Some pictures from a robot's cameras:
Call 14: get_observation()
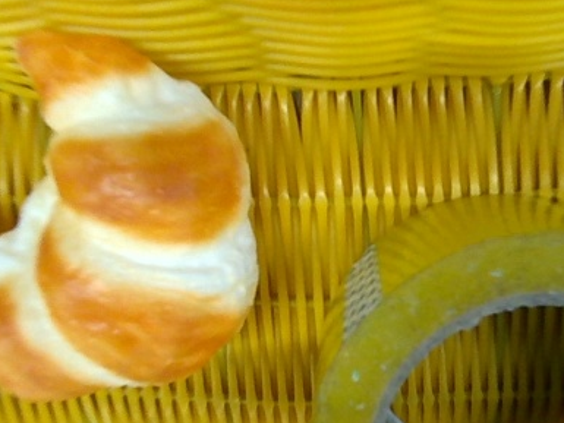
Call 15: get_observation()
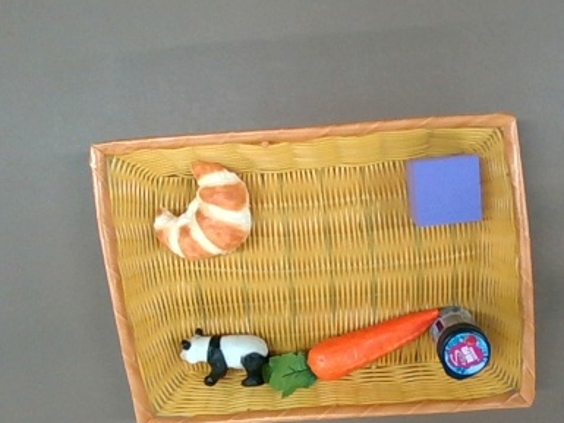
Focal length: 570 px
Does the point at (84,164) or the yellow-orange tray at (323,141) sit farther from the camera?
the point at (84,164)

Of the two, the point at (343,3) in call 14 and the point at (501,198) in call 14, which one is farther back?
My answer is the point at (501,198) in call 14.

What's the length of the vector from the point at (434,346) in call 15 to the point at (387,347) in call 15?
My estimate is 0.054 meters.

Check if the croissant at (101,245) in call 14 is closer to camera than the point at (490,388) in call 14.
Yes.

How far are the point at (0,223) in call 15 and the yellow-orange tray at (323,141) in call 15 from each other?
They're about 0.357 meters apart.

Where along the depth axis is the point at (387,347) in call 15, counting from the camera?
Around 0.565 meters.

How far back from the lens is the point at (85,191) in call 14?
Its depth is about 0.134 meters.

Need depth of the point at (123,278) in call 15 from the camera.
The point at (123,278) in call 15 sits about 0.571 meters away.

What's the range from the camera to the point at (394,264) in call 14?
0.139 meters, roughly.

